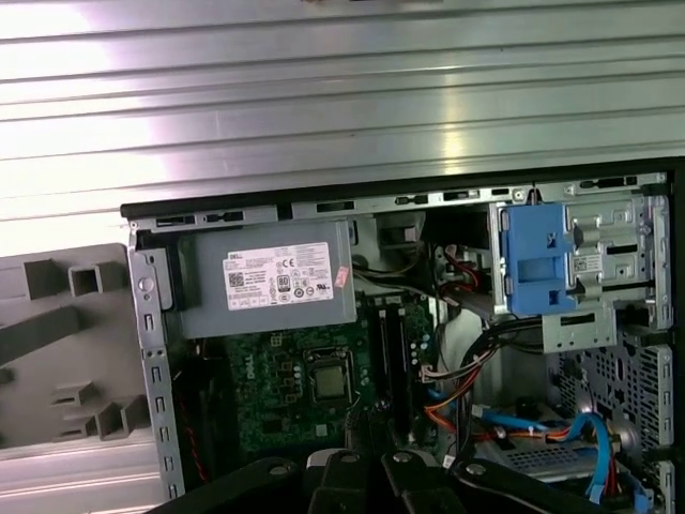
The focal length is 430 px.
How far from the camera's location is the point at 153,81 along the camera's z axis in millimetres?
444

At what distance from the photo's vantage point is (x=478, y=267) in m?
0.41

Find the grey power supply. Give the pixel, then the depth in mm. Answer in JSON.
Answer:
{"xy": [273, 278], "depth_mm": 312}

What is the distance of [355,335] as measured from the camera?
465 millimetres

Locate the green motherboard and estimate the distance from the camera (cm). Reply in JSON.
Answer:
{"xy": [280, 391], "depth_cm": 46.5}

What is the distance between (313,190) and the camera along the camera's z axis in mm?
298

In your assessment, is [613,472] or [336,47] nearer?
[613,472]

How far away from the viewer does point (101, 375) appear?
45.9 cm

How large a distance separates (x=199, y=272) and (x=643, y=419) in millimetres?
390

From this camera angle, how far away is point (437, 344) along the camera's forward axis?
0.48m

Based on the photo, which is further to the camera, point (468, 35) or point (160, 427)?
point (468, 35)

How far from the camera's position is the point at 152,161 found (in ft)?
1.48

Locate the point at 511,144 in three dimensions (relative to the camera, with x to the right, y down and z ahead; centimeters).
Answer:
(19.1, -13.4, 47.6)

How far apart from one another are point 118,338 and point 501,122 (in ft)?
1.60

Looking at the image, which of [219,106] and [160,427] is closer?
[160,427]

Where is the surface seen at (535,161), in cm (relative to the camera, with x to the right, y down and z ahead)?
(22.1, -11.6, 47.9)

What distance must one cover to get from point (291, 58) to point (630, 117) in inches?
15.39

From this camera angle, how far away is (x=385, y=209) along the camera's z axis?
0.30 m

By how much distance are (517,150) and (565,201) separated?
0.18m
